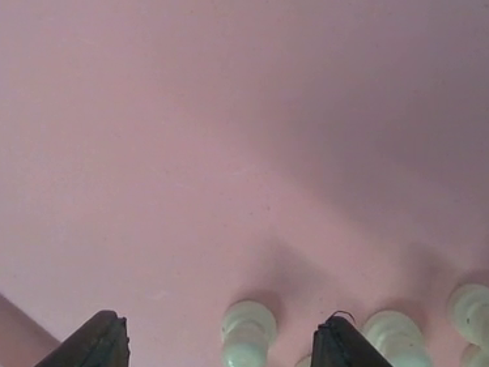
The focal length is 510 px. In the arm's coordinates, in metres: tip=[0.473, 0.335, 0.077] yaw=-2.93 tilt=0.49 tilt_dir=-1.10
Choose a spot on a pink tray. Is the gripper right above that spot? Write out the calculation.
Pink tray: pixel (161, 86)
Spot straight below the gripper: (251, 279)
Gap right in the image ≈ -0.028 m
Gap up in the image ≈ 0.057 m
Image right, in the arm's axes = (cos(yaw), sin(yaw)) = (cos(-2.93), sin(-2.93)) = (-0.978, -0.210)
Image up, in the arm's axes = (-sin(yaw), cos(yaw)) = (0.210, -0.978)
Move = gap right × image right + gap up × image up = -0.028 × (-0.978, -0.210) + 0.057 × (0.210, -0.978) = (0.039, -0.050) m
Goal = tip + move = (0.473, 0.335) + (0.039, -0.050) = (0.512, 0.285) m
Distance to move = √(0.039² + (-0.050)²) = 0.063 m
Lined up (within 0.02 m)? 0.063 ≥ 0.02, so no
